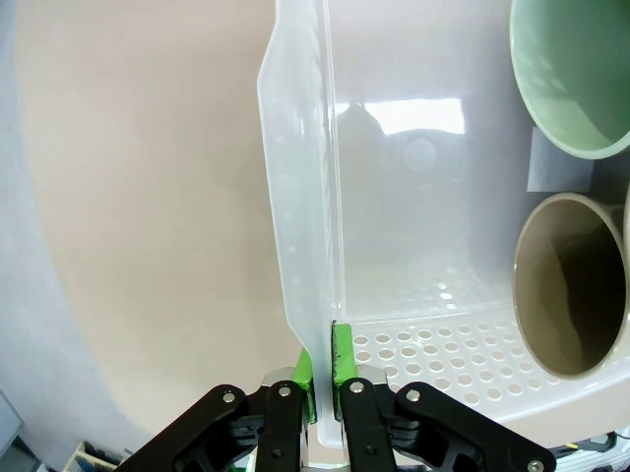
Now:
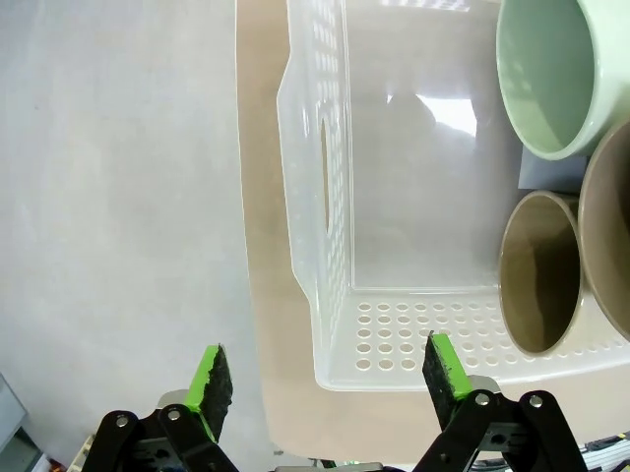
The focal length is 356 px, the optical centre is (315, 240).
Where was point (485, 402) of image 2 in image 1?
on the gripper
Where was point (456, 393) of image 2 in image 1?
on the gripper
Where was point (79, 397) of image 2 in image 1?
[64, 403]
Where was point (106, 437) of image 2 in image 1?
on the gripper
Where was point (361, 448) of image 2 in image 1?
hidden
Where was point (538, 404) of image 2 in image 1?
on the gripper
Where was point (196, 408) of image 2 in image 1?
on the gripper
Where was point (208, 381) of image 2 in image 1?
on the gripper
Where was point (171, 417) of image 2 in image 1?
on the gripper
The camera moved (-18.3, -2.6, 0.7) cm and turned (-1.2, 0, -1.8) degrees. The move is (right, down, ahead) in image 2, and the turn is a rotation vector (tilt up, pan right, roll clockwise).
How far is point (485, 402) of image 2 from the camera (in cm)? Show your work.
Match in image 1: it moves with the camera, so can't triangulate
Depth ≈ 8.8 cm
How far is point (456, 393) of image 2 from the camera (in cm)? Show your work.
Match in image 1: it moves with the camera, so can't triangulate
Depth ≈ 9.7 cm
